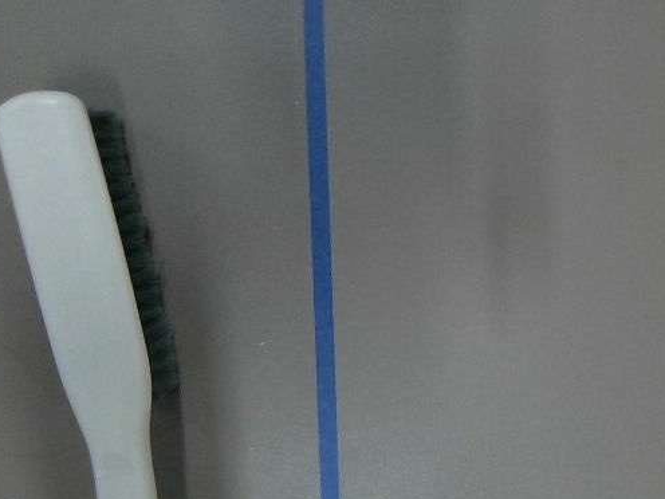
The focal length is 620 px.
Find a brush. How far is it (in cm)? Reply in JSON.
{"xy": [82, 224], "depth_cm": 26.8}
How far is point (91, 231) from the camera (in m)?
0.269
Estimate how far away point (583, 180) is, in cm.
33.2
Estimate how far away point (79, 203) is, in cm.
26.7
